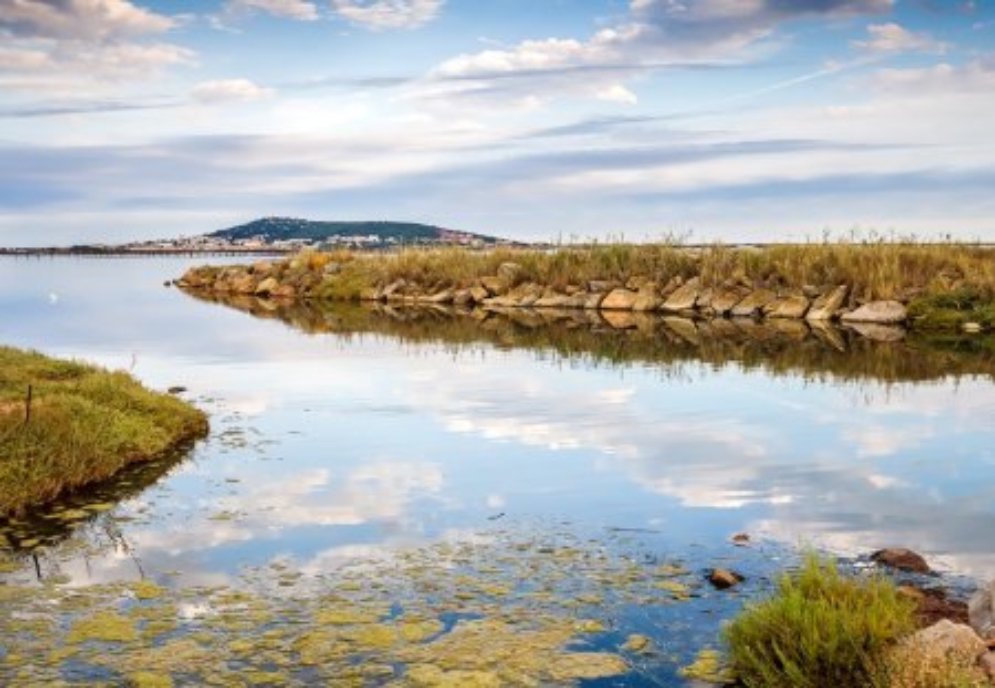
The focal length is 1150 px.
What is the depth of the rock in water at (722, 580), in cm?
1198.4
